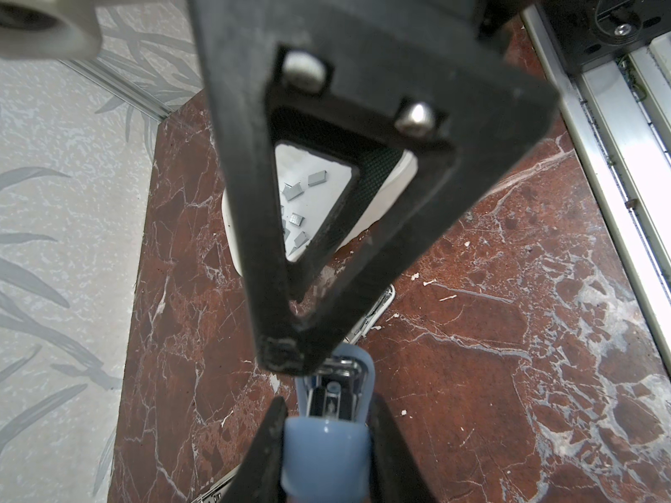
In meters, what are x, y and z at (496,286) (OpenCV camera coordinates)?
(0.138, 0.028, 0.245)

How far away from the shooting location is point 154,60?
2.049 feet

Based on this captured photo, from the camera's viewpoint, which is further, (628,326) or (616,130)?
(616,130)

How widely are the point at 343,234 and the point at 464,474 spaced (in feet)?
0.743

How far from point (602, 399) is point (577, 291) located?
0.229ft

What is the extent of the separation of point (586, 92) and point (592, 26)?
50 mm

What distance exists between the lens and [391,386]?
27.1 cm

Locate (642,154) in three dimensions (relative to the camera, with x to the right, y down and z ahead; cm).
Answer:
(23.1, -6.8, 21.6)

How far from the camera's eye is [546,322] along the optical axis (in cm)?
22.3

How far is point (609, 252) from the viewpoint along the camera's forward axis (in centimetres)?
21.3

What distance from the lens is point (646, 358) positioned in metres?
0.192

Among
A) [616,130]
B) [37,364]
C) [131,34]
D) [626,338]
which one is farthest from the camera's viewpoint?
[131,34]

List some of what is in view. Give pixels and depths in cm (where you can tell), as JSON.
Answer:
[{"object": "white tray", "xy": [229, 235]}, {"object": "blue stapler", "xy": [323, 439], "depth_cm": 7.2}]

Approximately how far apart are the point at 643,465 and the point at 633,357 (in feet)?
0.200

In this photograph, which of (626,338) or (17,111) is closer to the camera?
(626,338)

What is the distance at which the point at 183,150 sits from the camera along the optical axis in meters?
0.590

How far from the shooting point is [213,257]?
45.7 centimetres

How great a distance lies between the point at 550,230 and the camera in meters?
0.235
